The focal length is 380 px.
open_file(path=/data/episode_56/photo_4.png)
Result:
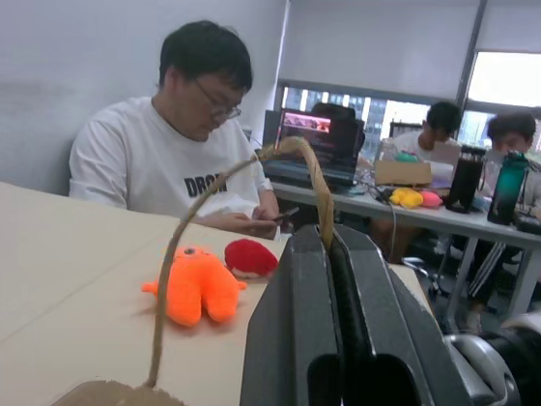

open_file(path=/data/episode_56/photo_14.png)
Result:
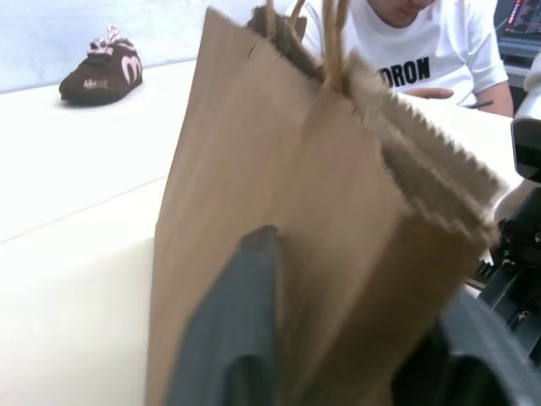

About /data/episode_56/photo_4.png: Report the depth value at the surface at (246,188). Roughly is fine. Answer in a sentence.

The camera sees the surface at (246,188) at a depth of 1.02 m.

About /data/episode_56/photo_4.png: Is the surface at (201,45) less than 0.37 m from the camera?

No.

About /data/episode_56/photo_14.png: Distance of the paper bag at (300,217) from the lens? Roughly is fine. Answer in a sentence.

From where the picture was taken, the paper bag at (300,217) is about 0.09 m away.

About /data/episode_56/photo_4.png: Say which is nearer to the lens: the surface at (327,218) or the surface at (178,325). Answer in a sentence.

Between the surface at (327,218) and the surface at (178,325), the lens is nearest to the surface at (327,218).

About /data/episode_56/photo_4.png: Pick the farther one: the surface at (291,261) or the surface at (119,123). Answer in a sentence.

Measured from the camera, the farther of the surface at (291,261) and the surface at (119,123) is the surface at (119,123).

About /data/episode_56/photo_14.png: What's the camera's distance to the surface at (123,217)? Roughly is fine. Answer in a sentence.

The distance from the camera to the surface at (123,217) comes out to 0.29 m.

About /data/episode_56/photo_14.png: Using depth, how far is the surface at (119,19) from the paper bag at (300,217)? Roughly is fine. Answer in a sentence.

A straight line from the surface at (119,19) to the paper bag at (300,217) would be 0.71 m long.

